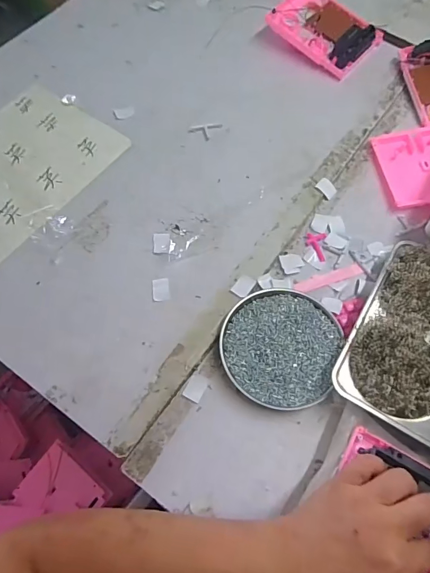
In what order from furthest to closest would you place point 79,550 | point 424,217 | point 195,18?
point 195,18, point 424,217, point 79,550

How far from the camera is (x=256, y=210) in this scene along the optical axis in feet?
1.752

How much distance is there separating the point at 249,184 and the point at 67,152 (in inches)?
10.55

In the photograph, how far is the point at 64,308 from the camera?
46.4 centimetres

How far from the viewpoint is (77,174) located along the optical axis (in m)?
0.559

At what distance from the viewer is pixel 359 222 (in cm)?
53.8

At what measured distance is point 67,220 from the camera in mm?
521

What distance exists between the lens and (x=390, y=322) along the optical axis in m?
0.430

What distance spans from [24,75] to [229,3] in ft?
1.257

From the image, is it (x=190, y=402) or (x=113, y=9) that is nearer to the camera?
(x=190, y=402)

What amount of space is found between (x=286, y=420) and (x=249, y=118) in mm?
446

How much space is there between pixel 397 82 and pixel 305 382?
0.520m

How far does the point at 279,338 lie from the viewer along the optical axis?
0.450 m

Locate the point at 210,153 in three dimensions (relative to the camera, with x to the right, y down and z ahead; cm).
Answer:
(-0.6, -19.2, 58.2)

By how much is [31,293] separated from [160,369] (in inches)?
7.25

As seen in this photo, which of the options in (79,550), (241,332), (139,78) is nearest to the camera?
(79,550)

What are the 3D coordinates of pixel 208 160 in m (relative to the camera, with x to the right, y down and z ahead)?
(-0.009, -0.181, 0.576)

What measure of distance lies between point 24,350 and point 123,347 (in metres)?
0.110

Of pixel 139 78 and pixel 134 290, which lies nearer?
pixel 134 290

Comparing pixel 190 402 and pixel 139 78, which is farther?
pixel 139 78

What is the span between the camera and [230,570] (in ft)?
0.963

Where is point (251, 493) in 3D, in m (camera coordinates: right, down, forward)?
(0.037, 0.208, 0.394)

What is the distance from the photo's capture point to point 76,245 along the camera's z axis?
1.670ft
